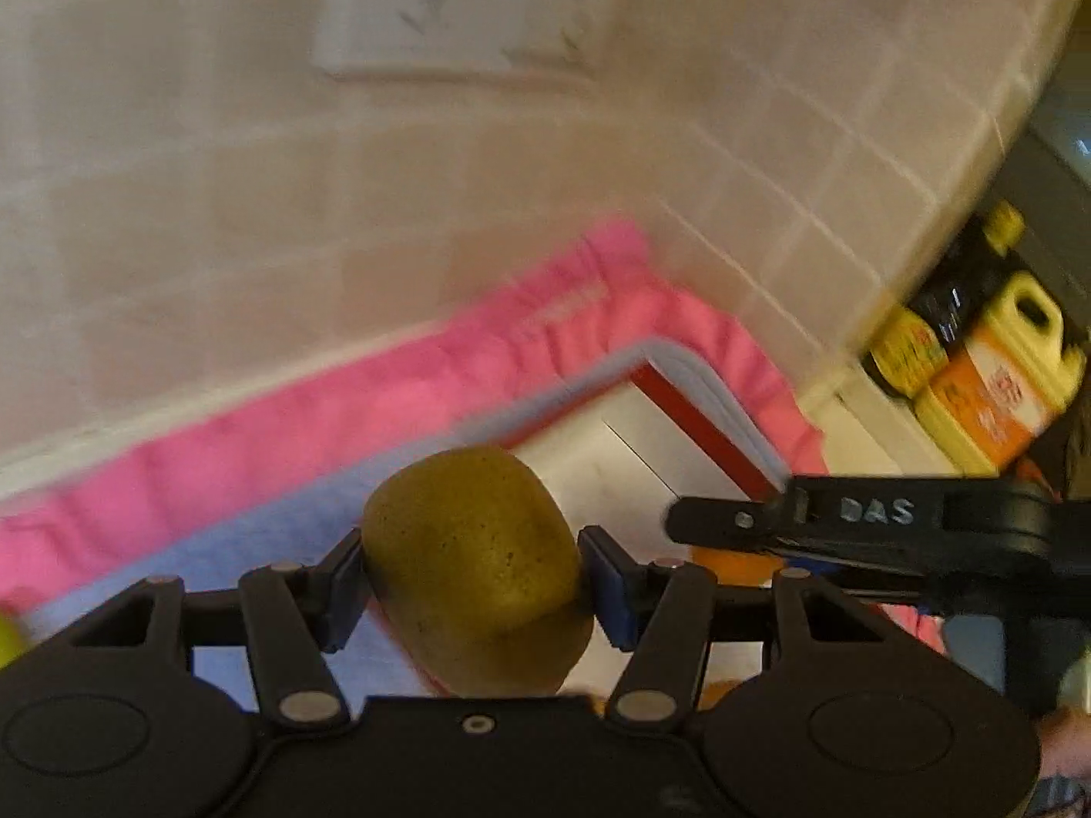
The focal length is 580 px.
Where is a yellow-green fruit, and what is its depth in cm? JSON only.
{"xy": [472, 556], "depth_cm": 11.4}
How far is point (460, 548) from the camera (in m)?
0.114
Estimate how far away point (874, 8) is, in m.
0.250
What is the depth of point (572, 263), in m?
0.440
